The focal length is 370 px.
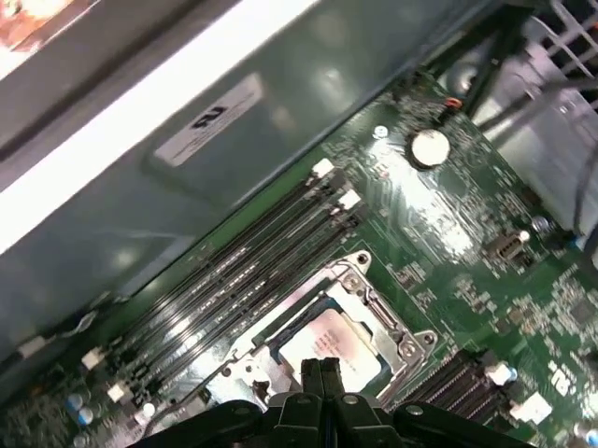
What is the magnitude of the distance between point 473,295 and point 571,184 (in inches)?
3.70

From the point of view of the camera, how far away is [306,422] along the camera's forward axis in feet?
0.294

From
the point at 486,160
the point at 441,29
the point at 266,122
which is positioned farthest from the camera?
the point at 486,160

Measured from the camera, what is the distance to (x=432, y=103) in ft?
0.673

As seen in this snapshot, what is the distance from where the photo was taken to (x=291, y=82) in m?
0.106

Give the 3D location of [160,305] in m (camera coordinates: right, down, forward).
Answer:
(-0.074, 0.041, 0.197)

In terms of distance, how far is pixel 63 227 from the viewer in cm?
8.6

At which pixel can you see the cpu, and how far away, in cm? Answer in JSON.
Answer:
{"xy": [335, 341], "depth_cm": 19.2}

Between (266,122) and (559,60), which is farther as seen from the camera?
(559,60)

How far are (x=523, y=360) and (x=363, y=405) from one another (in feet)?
0.474

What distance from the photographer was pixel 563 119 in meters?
0.220

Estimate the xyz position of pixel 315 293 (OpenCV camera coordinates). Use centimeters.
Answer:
(0.9, 3.5, 19.9)

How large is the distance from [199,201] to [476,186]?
15.0 centimetres

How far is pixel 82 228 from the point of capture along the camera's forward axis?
94 millimetres

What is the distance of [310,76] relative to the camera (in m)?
0.113

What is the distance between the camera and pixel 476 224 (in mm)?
203

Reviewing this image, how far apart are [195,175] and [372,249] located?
0.380ft

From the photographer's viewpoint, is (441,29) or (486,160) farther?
(486,160)
